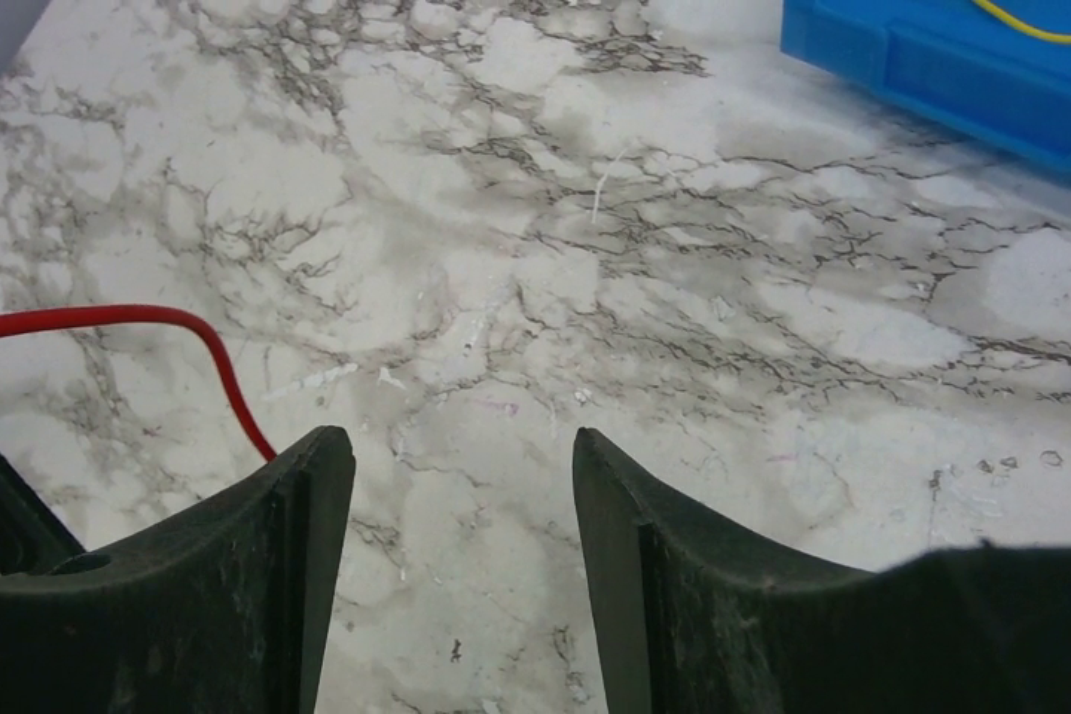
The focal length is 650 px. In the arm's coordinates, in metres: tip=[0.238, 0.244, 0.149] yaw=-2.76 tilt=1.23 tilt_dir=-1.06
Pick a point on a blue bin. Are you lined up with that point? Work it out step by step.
Blue bin: pixel (1015, 88)
Spot straight below the gripper: (586, 506)
Gap right in the image ≈ 0.161 m
Gap up in the image ≈ 0.121 m
Image right, in the arm's axes = (cos(yaw), sin(yaw)) = (cos(-2.76), sin(-2.76)) = (-0.928, -0.372)
Image up, in the arm's axes = (-sin(yaw), cos(yaw)) = (0.372, -0.928)
Move = gap right × image right + gap up × image up = 0.161 × (-0.928, -0.372) + 0.121 × (0.372, -0.928) = (-0.104, -0.172) m
New position = tip + move = (0.238, 0.244) + (-0.104, -0.172) = (0.134, 0.072) m
Distance to move = √((-0.104)² + (-0.172)²) = 0.201 m
Lined up (within 0.02 m)? 0.201 ≥ 0.02, so no
